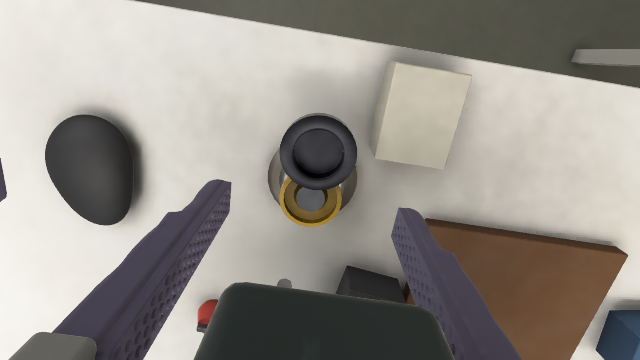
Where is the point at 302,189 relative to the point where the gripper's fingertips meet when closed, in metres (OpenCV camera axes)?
(-0.014, -0.005, 0.159)

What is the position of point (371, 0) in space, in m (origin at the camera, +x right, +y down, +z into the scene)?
(0.151, -0.525, 0.998)

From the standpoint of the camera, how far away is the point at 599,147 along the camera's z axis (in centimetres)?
37.4

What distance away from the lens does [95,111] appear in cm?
36.7

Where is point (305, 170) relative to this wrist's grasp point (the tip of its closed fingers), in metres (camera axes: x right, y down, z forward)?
(-0.010, -0.023, 0.145)

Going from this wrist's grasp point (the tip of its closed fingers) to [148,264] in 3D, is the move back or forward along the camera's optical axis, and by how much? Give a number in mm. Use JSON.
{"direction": "back", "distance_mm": 71}

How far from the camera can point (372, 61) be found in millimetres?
345

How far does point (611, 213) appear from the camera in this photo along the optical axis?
0.402 metres

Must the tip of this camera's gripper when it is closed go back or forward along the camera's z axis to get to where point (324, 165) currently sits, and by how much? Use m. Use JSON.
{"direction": "forward", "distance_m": 0.146}

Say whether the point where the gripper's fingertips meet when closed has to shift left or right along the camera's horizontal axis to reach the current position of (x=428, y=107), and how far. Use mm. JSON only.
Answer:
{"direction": "right", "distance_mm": 102}

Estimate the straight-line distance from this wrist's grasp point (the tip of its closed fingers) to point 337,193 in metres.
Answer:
0.159

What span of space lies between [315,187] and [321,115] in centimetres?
6.5

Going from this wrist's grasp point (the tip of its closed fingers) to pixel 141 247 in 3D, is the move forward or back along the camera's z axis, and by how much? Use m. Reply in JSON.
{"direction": "back", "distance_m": 0.064}

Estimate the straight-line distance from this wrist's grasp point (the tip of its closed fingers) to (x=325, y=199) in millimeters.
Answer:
164

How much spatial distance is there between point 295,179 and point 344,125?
0.065m

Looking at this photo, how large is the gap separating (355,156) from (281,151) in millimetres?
64

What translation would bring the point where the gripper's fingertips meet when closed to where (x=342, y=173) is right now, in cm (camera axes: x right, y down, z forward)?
(2.3, -2.0, 13.4)

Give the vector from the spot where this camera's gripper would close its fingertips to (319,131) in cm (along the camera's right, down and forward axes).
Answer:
(0.3, -5.8, 13.4)

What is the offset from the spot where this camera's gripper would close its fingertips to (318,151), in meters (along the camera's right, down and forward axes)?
(0.002, -0.040, 0.141)

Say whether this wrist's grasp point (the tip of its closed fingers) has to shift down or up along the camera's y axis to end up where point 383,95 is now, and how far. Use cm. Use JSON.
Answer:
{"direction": "up", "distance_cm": 9.7}
